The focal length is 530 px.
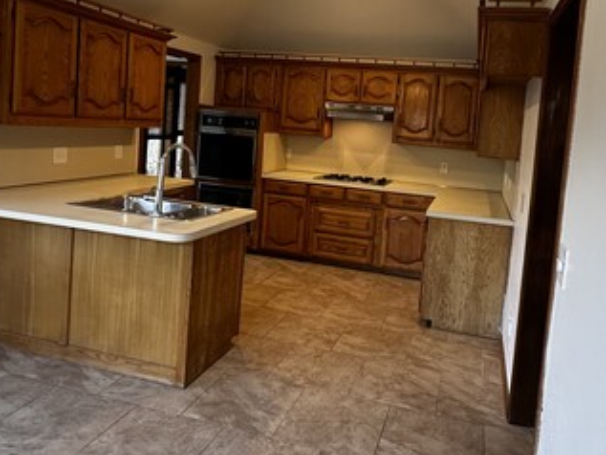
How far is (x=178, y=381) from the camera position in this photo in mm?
3037

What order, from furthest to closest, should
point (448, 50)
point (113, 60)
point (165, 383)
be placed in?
point (448, 50) > point (113, 60) > point (165, 383)

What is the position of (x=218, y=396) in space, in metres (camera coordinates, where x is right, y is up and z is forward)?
(-0.42, -0.86, 2.95)

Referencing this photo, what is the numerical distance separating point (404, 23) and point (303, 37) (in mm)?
1161

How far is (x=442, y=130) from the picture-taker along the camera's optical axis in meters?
5.09

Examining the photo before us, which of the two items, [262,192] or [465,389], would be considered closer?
[465,389]

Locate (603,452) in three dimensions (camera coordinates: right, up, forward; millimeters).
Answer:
(629, -460, 1114)

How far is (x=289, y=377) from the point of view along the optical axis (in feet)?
10.4

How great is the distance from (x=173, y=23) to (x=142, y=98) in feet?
3.73

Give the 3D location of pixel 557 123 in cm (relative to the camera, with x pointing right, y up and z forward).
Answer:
(130, 54, 253)

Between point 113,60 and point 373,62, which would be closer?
point 113,60

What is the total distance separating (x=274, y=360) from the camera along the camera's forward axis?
11.0 ft

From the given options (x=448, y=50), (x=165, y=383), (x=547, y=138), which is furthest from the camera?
(x=448, y=50)

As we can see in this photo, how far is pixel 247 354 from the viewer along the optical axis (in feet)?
11.3

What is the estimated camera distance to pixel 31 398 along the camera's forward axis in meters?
2.91

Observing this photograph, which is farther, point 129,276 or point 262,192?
point 262,192

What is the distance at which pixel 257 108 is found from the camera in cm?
563

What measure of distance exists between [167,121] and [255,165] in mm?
1016

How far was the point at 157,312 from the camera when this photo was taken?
10.0ft

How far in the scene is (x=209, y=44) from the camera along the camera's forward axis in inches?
221

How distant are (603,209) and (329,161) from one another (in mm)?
4828

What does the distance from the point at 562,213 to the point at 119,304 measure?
2395mm

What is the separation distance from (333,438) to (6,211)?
2.11m
